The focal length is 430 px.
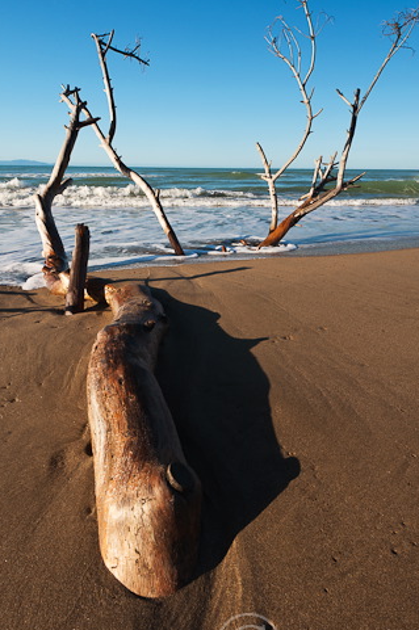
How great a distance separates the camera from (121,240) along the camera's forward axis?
10.8 m

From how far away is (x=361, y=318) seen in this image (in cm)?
453

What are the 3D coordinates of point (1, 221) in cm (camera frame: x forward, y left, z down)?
(1414, 681, -309)

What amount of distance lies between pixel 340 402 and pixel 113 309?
101 inches

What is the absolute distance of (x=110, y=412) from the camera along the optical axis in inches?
93.9

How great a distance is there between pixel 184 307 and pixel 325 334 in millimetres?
1660

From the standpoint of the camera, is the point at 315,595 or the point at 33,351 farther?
the point at 33,351

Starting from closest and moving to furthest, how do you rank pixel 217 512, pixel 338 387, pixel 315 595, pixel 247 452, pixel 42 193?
pixel 315 595 < pixel 217 512 < pixel 247 452 < pixel 338 387 < pixel 42 193

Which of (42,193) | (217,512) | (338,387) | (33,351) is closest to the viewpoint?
(217,512)

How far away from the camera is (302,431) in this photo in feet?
9.20

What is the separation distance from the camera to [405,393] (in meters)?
3.12

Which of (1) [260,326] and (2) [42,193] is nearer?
(1) [260,326]

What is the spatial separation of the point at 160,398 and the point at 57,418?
0.96 metres

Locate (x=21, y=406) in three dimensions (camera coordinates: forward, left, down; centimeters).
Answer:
(326, 140, 67)

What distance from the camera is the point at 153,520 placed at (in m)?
1.89

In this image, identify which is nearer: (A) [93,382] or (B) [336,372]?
(A) [93,382]

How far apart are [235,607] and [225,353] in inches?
87.0

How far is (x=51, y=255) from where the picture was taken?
274 inches

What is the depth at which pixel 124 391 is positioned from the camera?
2.49 metres

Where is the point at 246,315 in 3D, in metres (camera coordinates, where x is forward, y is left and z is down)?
(4.72, -0.40, 0.00)

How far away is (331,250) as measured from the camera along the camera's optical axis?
376 inches

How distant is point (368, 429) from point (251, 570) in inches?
47.8

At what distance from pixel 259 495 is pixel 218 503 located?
22cm
